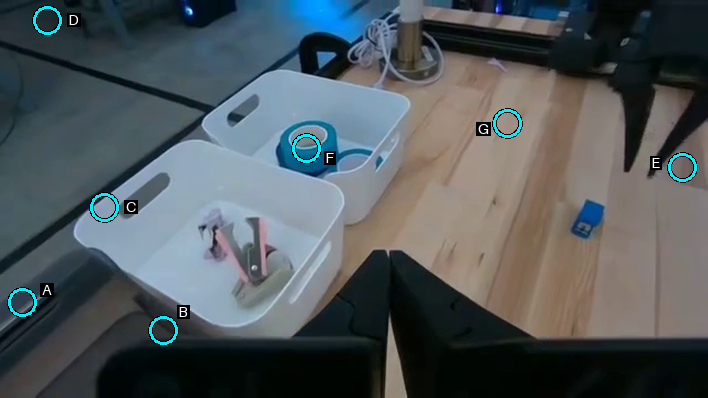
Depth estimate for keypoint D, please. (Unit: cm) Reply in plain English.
I'd say 343.8 cm.

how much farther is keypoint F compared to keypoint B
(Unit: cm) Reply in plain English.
The gap is 7.3 cm.

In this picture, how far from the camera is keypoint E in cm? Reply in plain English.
The camera is 39.2 cm from keypoint E.

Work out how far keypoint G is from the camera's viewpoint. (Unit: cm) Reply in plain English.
Depth: 47.0 cm.

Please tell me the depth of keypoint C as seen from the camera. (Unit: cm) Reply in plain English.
Its depth is about 30.7 cm.

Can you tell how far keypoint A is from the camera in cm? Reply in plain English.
The camera is 25.5 cm from keypoint A.

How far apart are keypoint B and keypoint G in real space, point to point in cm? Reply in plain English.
roughly 45.3 cm

